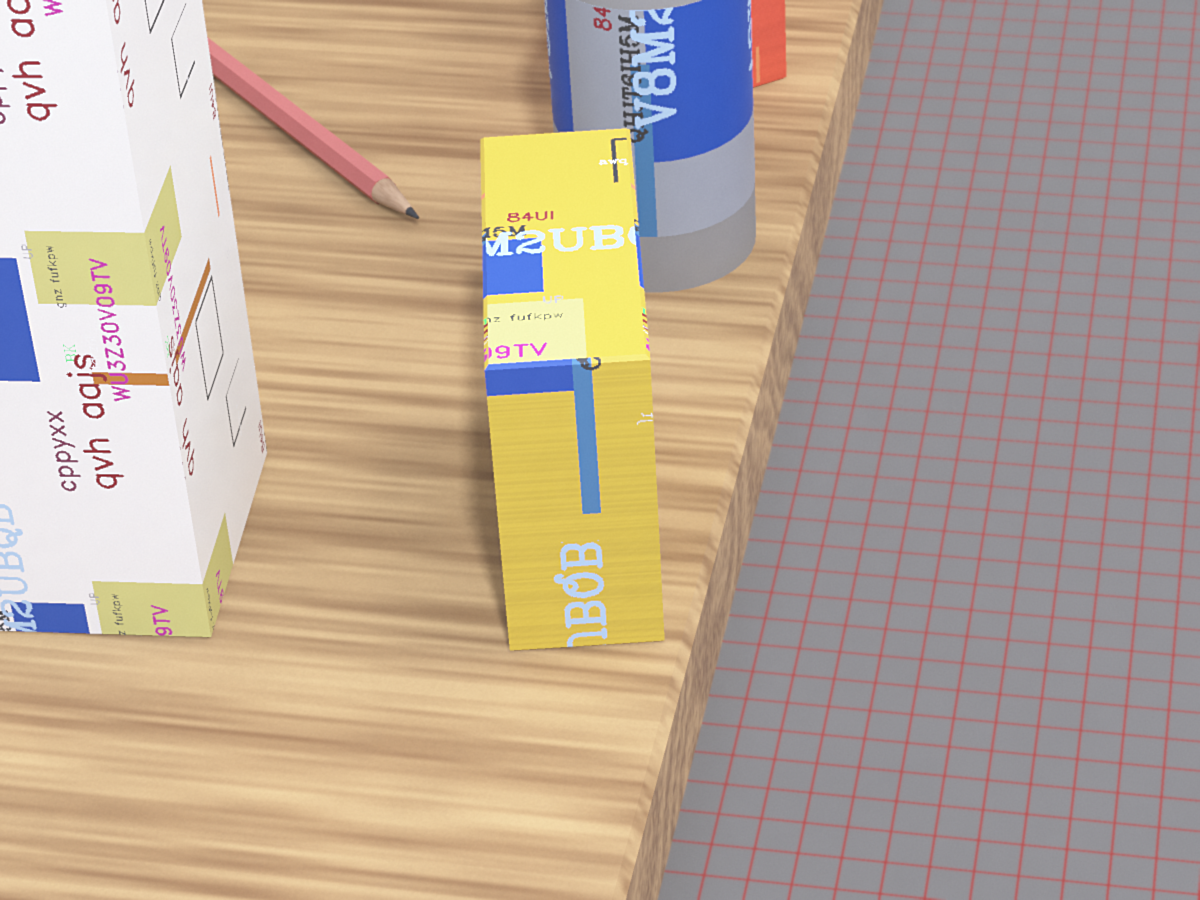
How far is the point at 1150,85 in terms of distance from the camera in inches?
81.19

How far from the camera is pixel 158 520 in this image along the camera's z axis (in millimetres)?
608

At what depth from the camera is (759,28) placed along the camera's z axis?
77.0 centimetres

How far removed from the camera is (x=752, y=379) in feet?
2.25

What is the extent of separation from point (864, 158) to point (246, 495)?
54.79 inches

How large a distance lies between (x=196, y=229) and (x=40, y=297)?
4.0 centimetres

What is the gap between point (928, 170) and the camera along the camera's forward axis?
2.00 meters

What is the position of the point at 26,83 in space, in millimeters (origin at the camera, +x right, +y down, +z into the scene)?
(-99, -63, 550)

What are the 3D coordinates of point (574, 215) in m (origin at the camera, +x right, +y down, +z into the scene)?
(-0.005, -0.045, 0.614)

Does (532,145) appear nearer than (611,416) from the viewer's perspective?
No

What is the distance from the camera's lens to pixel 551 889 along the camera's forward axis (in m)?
0.57

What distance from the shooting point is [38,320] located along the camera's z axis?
58.2cm

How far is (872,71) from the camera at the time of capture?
2.09m

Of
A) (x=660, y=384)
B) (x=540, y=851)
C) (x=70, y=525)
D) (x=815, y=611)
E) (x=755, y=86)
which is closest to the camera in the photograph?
(x=540, y=851)

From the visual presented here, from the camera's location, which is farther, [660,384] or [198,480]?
[660,384]

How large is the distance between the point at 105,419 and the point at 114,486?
16 millimetres

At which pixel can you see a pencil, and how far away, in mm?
[307,131], 762 mm

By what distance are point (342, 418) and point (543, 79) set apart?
143 mm
